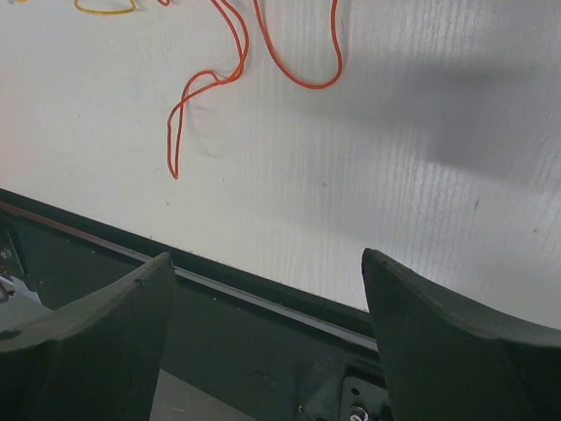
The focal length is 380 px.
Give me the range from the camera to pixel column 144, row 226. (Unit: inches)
12.7 inches
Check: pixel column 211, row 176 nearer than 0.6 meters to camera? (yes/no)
yes
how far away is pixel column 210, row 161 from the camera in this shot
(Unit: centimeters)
25.8 centimeters
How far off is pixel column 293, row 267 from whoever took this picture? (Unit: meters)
0.262 meters
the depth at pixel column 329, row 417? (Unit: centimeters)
30.2 centimeters
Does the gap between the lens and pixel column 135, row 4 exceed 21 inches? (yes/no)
no
